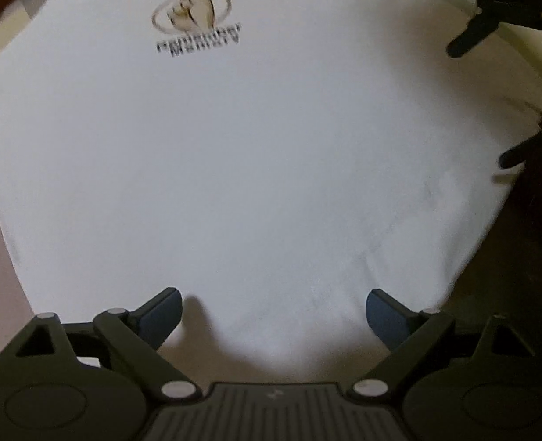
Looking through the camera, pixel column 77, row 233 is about 0.181m away.
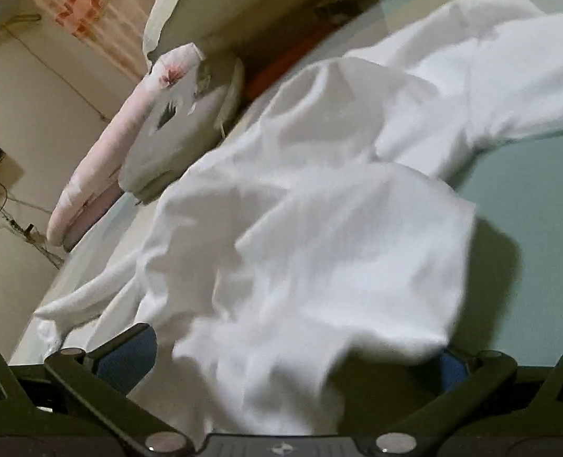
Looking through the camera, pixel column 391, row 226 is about 0.133m away.
